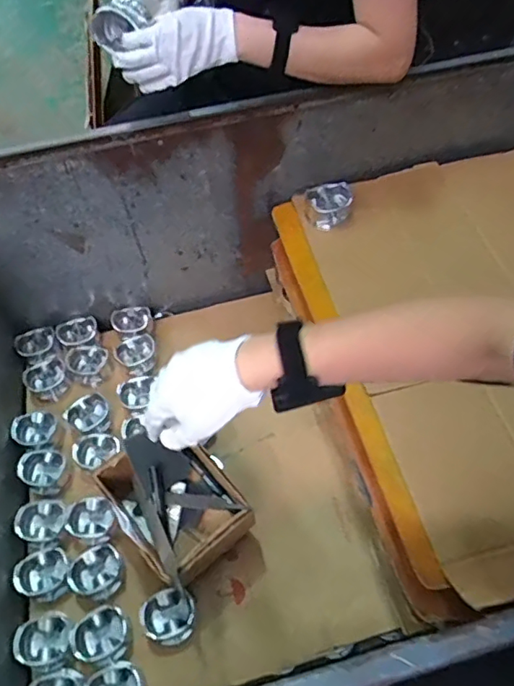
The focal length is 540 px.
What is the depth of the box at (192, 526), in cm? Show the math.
Edge pixels: (124, 440), (220, 556)
Physical size ≈ 22.8 cm
Size in pixels = √((220 − 124)² + (556 − 440)²) = 151 px
Depth = focal length × physical size / size in pixels = 540 × 22.8 / 151 = 81.5 cm
